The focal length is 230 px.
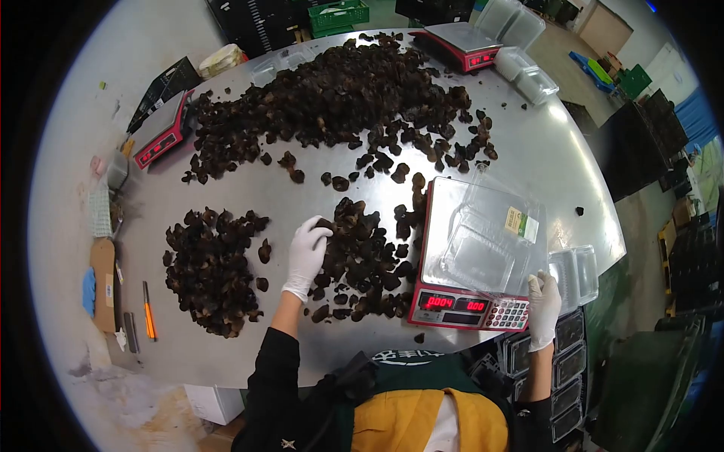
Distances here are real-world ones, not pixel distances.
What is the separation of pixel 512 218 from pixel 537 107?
0.650 m

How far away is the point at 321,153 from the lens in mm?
596

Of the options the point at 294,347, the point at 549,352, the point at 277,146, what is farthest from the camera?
the point at 277,146

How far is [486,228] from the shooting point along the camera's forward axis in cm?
44.2

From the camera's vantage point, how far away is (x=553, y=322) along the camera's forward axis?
0.305 m

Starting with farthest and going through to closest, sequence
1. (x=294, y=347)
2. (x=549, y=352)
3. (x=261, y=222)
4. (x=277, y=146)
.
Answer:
1. (x=277, y=146)
2. (x=261, y=222)
3. (x=294, y=347)
4. (x=549, y=352)

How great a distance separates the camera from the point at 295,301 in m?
0.373

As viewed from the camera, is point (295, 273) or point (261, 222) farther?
point (261, 222)

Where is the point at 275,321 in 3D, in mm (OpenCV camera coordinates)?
(-192, 151, 364)

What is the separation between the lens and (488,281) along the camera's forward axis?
1.370ft

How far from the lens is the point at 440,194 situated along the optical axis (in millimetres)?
456

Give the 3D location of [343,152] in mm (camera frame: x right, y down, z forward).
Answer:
(-106, -231, 595)

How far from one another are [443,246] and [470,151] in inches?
13.24

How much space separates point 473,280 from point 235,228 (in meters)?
0.574

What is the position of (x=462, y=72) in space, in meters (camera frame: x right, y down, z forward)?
(0.312, -0.648, 0.696)

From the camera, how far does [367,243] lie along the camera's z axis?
0.515 m

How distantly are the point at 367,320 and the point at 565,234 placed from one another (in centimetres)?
64.9

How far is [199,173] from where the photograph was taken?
0.574 m

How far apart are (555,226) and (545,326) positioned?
0.412 metres

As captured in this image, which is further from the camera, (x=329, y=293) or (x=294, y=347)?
(x=329, y=293)

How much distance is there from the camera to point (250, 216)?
1.760ft

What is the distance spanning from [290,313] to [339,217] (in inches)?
9.72
